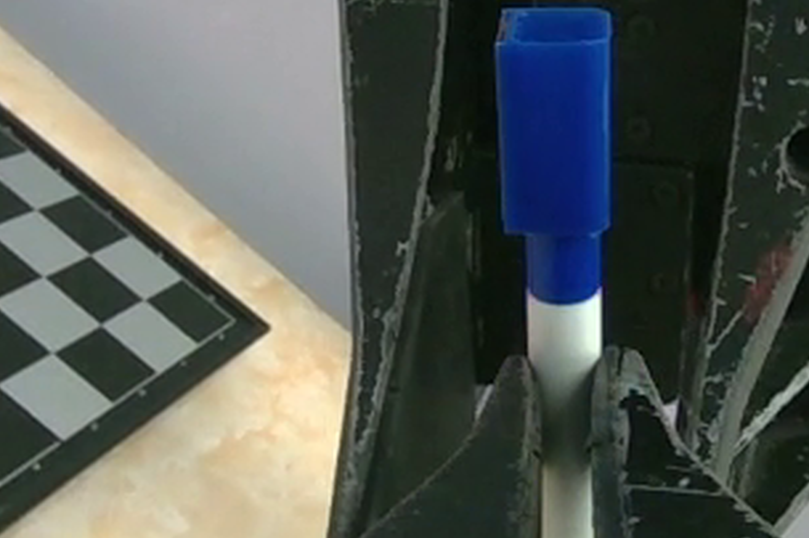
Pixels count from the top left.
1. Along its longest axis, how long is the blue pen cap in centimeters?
2.5 cm
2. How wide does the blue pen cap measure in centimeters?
1.2 cm
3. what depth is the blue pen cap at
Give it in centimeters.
12.4 cm
